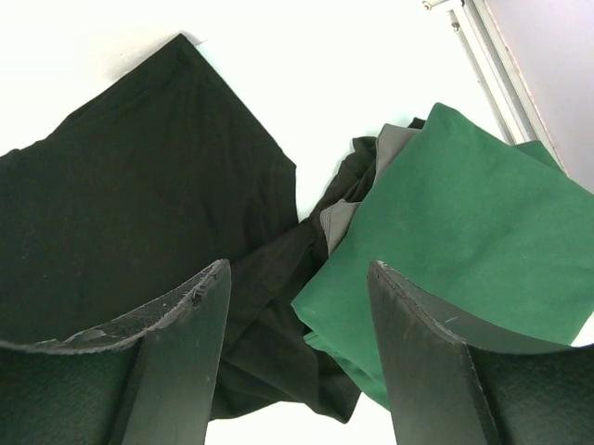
the folded dark green shirt at (464, 232) horizontal side vs hand = Right
gripper lateral delta to the metal rail at (497, 65) = Right: 21.6 cm
the folded dark green shirt at (464, 232) forward offset from the gripper tips along the gripper's pointing direction = 8.0 cm
